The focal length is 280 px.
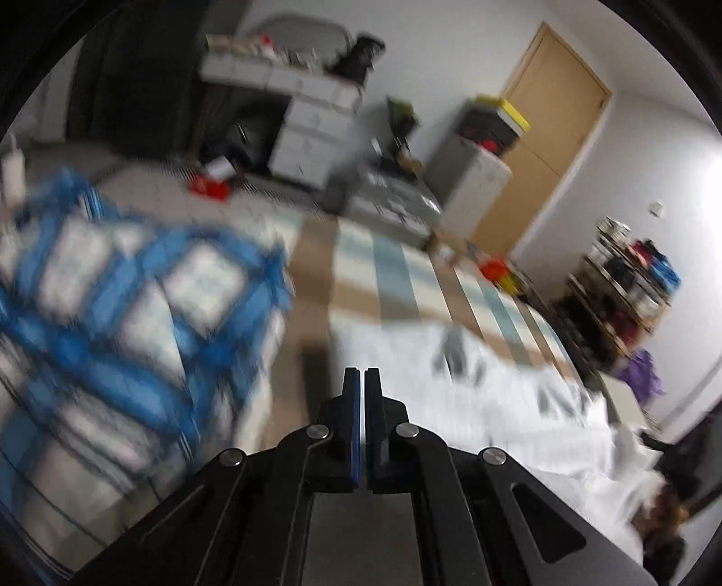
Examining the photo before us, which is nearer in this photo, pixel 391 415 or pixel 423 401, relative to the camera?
pixel 391 415

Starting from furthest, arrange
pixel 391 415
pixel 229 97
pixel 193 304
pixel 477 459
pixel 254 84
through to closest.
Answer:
pixel 229 97
pixel 254 84
pixel 193 304
pixel 391 415
pixel 477 459

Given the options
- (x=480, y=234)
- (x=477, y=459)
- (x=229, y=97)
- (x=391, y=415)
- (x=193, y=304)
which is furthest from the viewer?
(x=480, y=234)

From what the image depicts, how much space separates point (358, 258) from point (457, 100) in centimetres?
176.8

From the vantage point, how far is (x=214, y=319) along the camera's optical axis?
0.484ft

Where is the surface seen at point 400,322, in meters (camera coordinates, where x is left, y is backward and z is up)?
(-0.046, -0.338, -0.017)

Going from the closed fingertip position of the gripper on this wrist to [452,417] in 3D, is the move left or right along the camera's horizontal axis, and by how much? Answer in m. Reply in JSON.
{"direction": "right", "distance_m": 0.073}

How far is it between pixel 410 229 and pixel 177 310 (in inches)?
52.57

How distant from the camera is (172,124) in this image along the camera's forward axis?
1020mm

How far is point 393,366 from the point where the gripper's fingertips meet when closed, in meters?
0.09

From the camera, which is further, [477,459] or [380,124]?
[380,124]

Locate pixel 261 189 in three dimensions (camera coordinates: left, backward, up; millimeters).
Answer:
(560, -1380, 663)

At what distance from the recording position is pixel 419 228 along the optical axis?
136.5cm

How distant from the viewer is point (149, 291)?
117mm

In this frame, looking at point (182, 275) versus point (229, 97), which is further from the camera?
point (229, 97)

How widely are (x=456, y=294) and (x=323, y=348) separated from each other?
29.4cm

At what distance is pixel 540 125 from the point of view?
1426mm

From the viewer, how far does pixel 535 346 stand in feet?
1.53

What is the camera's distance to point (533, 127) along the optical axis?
4.750ft

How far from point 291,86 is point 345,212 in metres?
0.75

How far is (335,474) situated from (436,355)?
0.660 feet

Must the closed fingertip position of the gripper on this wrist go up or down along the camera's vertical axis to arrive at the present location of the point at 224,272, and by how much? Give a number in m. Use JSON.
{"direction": "up", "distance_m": 0.058}

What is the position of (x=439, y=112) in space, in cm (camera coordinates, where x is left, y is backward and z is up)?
(-51.3, -146.5, 130.4)

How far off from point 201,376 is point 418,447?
0.353 feet

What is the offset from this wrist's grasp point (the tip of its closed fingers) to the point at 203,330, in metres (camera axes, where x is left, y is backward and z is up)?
(0.089, -0.008, 0.023)

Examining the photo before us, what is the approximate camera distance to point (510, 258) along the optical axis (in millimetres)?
2192

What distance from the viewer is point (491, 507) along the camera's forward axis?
50 millimetres
